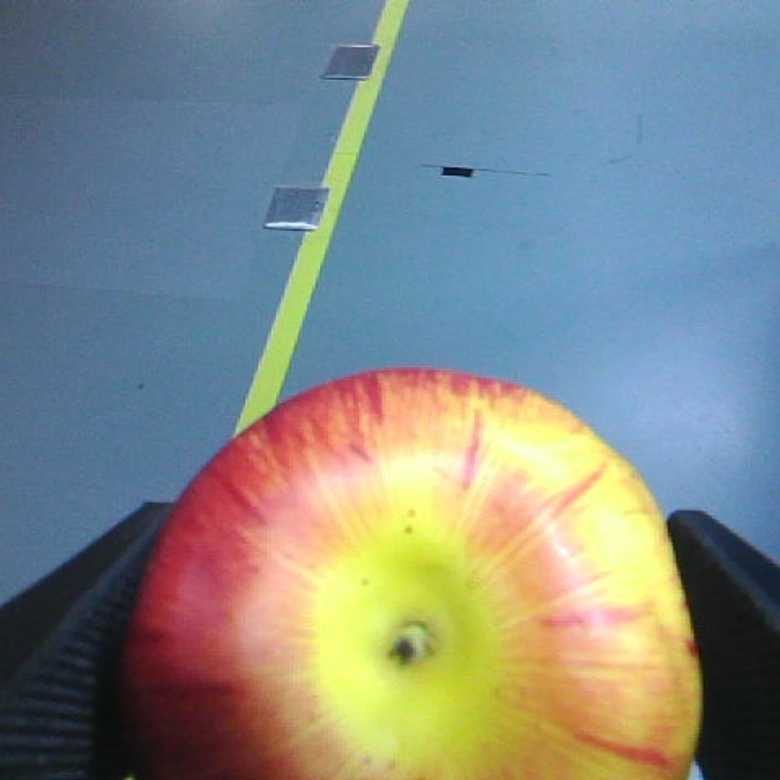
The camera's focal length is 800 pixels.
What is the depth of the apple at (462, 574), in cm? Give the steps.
Actual span ≈ 6.5 cm
Opposite edges: (145, 574), (676, 574)
Apparent span = 676 - 145 = 531 px
Depth = focal length × actual span / apparent span = 800 × 6.5 / 531 = 9.8 cm
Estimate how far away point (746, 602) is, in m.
0.09
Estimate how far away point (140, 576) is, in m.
0.10
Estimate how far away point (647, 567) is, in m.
0.10
